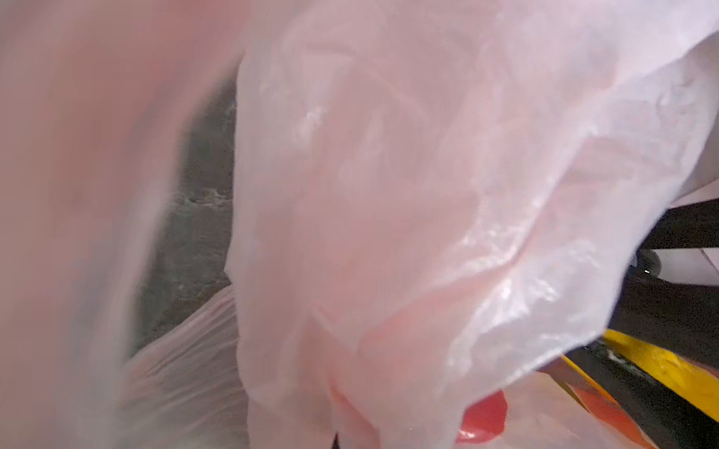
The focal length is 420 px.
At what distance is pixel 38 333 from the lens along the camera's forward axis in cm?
10.7

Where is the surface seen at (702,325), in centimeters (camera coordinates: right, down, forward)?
(6.5, 1.8, 7.8)

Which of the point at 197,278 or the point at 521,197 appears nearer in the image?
the point at 521,197

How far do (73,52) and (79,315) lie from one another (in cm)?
6.5

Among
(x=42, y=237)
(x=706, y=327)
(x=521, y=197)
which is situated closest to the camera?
(x=521, y=197)

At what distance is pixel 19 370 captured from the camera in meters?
0.105

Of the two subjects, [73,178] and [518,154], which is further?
[73,178]

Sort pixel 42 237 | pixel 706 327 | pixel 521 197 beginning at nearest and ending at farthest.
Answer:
1. pixel 521 197
2. pixel 706 327
3. pixel 42 237

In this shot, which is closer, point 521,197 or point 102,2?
point 521,197

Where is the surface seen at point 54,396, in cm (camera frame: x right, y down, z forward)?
(-7.5, 3.9, 10.8)

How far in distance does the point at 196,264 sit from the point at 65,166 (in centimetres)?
4.0

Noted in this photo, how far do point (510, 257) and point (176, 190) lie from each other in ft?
0.327

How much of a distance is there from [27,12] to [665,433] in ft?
0.621

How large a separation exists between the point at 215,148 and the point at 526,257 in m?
0.100

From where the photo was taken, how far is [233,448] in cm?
12.6

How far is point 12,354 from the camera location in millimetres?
104

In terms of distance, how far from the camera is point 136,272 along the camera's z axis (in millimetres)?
116

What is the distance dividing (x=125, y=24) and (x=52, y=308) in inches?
2.89

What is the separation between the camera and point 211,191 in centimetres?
12.5

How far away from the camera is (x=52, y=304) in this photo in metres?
0.108

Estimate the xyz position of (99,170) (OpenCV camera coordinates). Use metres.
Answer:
(-0.069, -0.014, 0.113)

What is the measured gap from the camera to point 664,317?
8.3cm

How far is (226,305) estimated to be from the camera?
0.126 meters
